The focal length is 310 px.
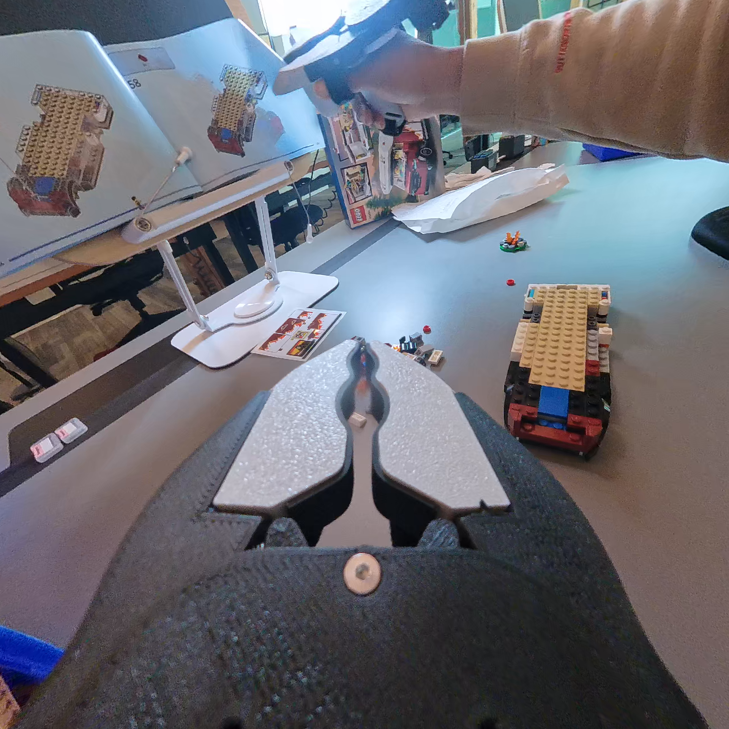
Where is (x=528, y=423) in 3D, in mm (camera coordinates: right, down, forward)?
(104, 37, 193)

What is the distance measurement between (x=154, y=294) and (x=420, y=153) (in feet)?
11.121

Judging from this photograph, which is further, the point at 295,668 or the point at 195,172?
the point at 195,172

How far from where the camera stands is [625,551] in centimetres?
14.8

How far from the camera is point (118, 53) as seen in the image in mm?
269

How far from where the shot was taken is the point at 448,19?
4202mm

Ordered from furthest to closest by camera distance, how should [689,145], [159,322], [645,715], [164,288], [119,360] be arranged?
[164,288], [159,322], [119,360], [689,145], [645,715]

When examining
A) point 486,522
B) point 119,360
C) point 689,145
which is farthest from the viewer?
point 119,360

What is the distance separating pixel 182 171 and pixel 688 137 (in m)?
0.463

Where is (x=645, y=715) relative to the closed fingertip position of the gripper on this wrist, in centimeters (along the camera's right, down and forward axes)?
(3.5, 5.2, -10.7)

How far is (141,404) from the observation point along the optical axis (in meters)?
0.346

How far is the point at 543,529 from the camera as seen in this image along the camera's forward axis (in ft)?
0.198

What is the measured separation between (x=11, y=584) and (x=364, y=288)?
0.420 metres

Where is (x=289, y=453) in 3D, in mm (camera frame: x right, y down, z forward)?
(-18, 22, 75)

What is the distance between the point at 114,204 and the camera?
0.832ft

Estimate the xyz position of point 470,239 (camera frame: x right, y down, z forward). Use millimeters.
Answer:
(161, -190, 467)

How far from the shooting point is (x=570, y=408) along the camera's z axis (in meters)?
0.191

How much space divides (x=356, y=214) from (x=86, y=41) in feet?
1.491

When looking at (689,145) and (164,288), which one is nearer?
(689,145)

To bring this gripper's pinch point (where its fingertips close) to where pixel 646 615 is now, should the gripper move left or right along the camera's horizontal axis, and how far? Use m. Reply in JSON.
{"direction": "right", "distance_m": 0.121}

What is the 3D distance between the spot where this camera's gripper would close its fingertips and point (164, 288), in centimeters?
378.3

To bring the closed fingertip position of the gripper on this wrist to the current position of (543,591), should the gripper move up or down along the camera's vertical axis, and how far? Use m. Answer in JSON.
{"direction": "down", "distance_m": 0.045}

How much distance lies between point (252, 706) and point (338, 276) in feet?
1.586

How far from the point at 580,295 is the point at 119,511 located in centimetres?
42.0

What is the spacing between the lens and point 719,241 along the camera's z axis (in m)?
0.294

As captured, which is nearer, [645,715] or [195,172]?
[645,715]

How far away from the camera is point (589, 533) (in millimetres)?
60
